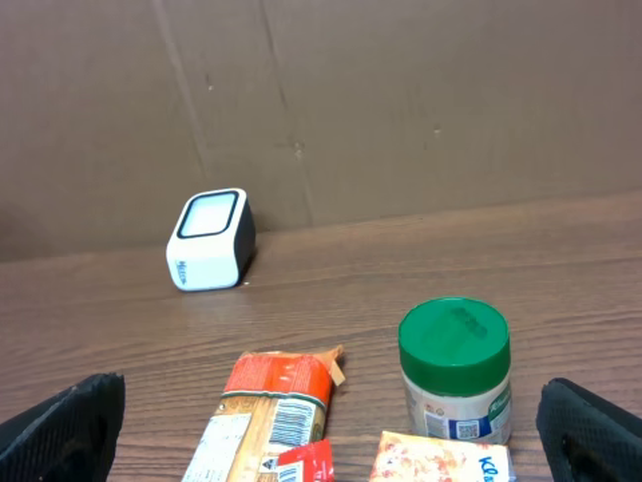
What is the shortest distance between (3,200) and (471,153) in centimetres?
77.7

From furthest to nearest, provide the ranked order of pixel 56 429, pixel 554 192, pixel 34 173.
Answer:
pixel 34 173
pixel 554 192
pixel 56 429

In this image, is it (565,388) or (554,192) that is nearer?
(565,388)

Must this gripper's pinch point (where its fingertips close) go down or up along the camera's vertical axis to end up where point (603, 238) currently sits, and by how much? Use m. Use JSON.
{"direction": "up", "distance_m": 0.037}

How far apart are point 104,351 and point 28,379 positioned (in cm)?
7.5

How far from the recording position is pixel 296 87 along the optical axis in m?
0.57

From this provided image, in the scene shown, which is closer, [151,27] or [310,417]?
[310,417]

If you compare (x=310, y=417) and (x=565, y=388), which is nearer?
(x=565, y=388)

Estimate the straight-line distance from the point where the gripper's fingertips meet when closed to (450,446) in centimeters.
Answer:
19.4

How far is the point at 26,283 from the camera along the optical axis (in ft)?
2.25

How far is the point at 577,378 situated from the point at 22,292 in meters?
0.72

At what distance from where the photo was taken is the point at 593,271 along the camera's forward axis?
0.42 meters

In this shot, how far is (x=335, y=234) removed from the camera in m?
0.62

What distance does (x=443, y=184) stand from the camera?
0.59m

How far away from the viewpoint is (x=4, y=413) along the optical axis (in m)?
0.41

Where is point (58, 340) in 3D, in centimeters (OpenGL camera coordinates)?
(-30.5, -11.6, -51.0)

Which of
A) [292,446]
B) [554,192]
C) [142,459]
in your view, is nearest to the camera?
[292,446]

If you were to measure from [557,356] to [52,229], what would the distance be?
79.5cm

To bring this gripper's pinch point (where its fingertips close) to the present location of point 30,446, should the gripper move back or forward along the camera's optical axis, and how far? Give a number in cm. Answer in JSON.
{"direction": "back", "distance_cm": 2.6}

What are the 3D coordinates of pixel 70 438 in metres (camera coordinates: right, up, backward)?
(-0.045, -0.035, -0.078)

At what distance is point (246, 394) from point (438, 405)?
0.14 metres

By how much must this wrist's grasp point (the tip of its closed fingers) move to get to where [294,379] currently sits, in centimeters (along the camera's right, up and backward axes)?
(-2.2, -6.9, -23.1)

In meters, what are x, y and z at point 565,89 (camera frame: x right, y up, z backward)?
(0.295, 0.183, -0.511)

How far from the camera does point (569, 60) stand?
0.50 metres

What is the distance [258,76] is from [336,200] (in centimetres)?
19.9

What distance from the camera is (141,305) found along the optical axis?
0.54 meters

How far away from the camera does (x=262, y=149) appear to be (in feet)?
2.05
